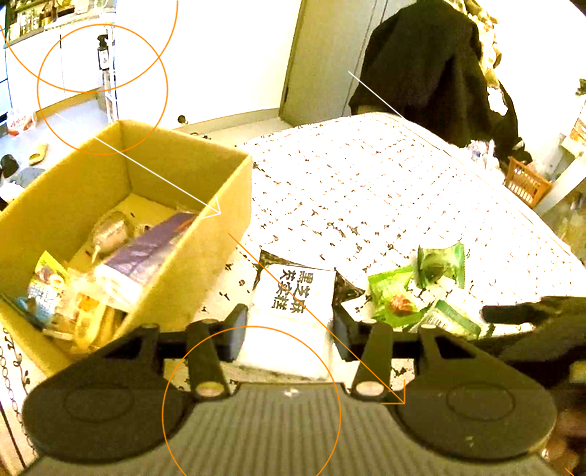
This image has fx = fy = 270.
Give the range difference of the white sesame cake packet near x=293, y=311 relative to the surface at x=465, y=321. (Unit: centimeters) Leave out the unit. -7.1
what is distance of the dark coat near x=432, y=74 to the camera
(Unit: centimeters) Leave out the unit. 47.4
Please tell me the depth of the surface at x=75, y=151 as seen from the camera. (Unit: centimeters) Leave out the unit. 17.5
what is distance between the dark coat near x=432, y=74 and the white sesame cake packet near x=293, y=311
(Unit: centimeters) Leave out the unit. 63.5
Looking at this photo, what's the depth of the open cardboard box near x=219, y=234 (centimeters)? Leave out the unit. 19.0
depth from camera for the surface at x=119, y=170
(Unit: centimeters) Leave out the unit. 23.9
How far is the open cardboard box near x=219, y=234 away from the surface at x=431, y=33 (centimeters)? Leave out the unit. 67.3
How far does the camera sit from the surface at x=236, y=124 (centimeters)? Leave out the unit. 142.6
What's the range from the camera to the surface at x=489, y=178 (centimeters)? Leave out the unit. 48.3
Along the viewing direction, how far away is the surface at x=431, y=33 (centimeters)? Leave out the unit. 43.5
